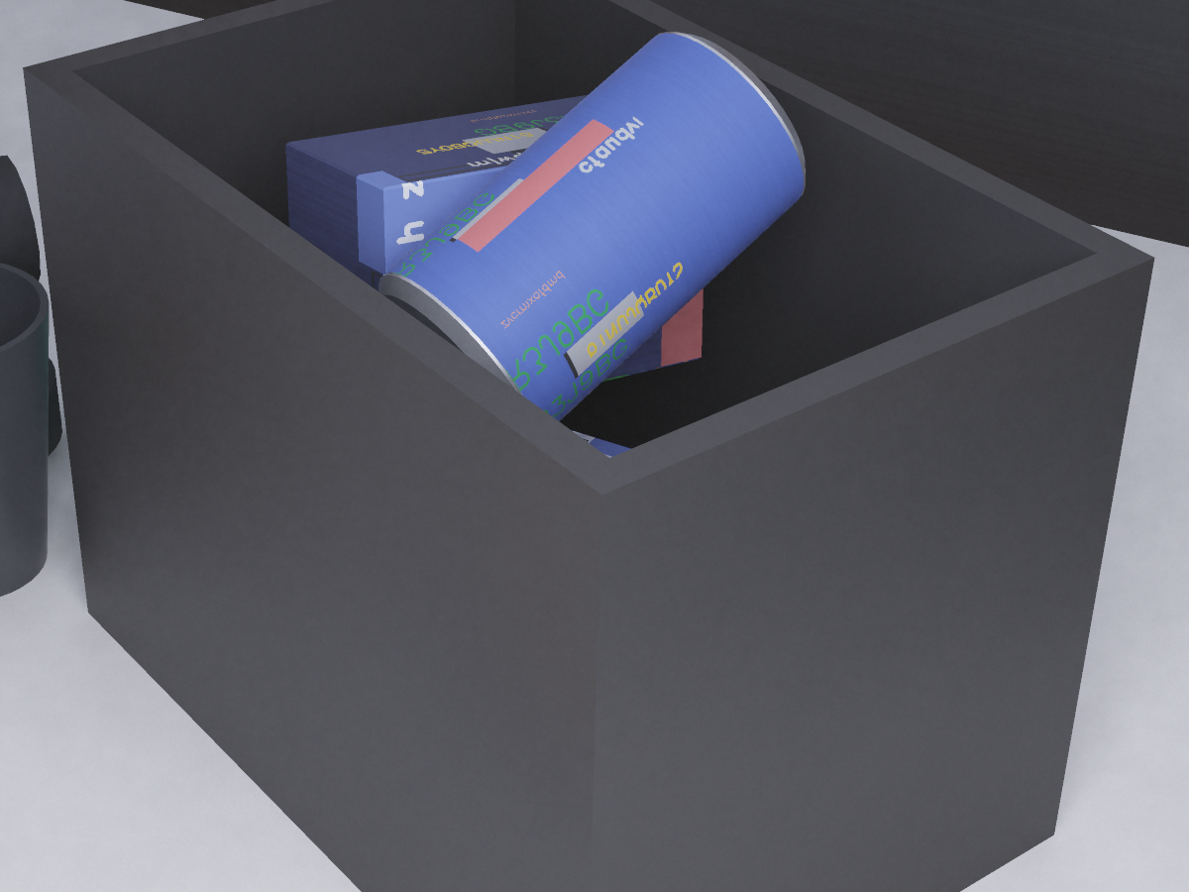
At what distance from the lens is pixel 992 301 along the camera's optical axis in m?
0.65

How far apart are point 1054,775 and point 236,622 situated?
10.70 inches

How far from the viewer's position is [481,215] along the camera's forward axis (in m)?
0.68

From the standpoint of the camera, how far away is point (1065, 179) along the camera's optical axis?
1237 millimetres

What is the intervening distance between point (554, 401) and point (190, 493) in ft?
0.50

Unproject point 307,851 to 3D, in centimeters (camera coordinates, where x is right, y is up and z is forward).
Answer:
(-9.4, -13.3, 77.7)

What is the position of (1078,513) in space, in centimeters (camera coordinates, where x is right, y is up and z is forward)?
(14.5, -2.0, 70.8)

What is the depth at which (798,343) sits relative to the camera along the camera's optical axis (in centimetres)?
79.6

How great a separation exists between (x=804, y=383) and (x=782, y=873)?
0.17 meters

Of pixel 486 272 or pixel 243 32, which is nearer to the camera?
pixel 486 272

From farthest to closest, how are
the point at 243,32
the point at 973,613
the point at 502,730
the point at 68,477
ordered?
the point at 68,477, the point at 243,32, the point at 973,613, the point at 502,730

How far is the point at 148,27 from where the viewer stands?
4.361ft

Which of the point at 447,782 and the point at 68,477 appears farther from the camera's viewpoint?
the point at 68,477

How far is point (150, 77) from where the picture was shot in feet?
2.55

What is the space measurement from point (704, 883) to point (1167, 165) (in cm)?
65.4

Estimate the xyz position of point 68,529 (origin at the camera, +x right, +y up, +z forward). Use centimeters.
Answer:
(-20.6, -3.3, 92.5)

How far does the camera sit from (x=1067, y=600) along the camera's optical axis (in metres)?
0.73

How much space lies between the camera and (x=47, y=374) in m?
0.86

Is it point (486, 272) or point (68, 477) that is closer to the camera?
point (486, 272)

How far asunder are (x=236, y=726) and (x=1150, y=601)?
0.35m

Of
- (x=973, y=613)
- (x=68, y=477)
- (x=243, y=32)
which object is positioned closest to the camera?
(x=973, y=613)

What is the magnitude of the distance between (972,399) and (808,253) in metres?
0.14

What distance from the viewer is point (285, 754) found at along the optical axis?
2.541ft
